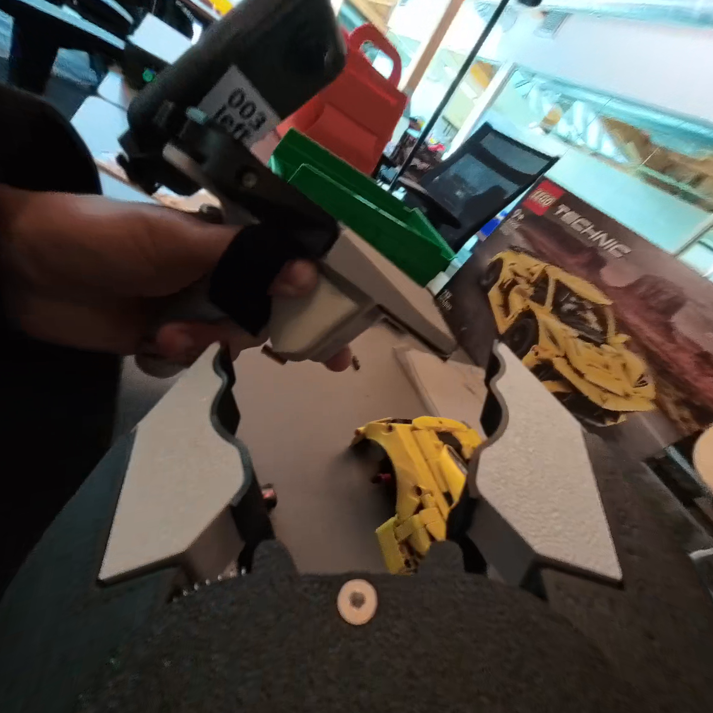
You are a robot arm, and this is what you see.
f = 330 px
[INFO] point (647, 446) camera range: 39.2 centimetres.
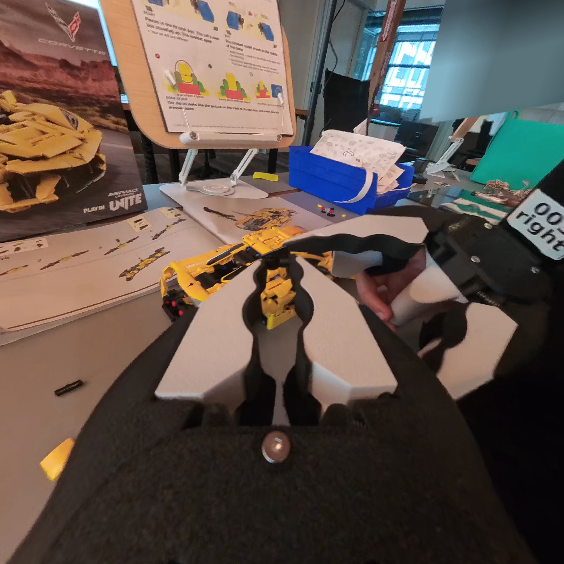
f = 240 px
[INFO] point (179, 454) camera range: 4.8 centimetres.
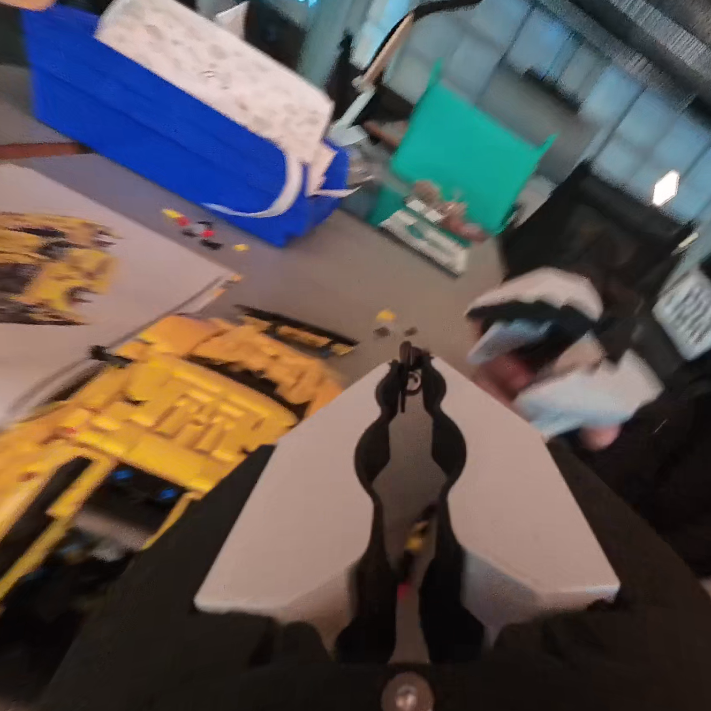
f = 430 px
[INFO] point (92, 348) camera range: 22.6 centimetres.
